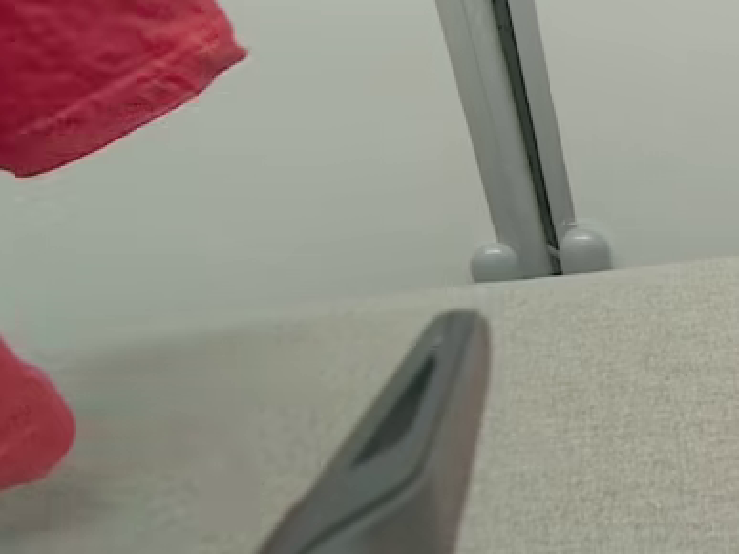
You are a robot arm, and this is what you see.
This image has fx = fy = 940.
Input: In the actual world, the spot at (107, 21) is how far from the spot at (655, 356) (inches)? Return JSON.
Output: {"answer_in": 8.7}
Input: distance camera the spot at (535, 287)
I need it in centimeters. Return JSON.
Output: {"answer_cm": 43.5}
